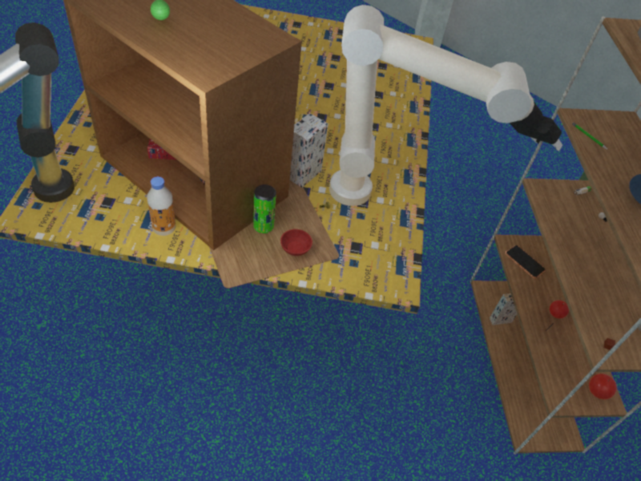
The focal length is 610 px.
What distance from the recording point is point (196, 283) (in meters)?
2.547

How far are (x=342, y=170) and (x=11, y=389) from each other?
4.882 ft

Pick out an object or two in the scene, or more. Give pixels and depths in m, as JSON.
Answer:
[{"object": "can", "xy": [264, 208], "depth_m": 1.497}, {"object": "box", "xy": [308, 149], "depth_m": 1.592}, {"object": "bottle", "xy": [161, 208], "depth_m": 1.461}, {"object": "ball", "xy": [160, 10], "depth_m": 1.264}]

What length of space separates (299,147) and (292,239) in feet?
0.799

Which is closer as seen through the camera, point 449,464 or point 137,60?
point 137,60

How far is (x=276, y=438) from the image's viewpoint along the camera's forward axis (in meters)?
2.165

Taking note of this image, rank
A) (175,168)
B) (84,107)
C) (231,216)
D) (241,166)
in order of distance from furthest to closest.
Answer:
1. (84,107)
2. (175,168)
3. (231,216)
4. (241,166)

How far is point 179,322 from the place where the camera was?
242.0 cm

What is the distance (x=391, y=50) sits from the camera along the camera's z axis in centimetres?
130.1

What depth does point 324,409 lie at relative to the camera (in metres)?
2.252

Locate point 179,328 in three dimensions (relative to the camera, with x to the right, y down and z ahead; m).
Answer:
(-0.554, 0.346, 2.405)

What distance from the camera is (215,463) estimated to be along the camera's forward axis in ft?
6.846

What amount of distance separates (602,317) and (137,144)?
4.780ft

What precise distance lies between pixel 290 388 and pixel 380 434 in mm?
369

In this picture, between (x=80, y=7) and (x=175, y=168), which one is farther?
(x=175, y=168)

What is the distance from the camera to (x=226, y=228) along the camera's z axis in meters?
1.510

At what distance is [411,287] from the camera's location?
1.516 m

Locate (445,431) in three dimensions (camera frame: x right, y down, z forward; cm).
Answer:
(45.8, 70.3, 224.4)
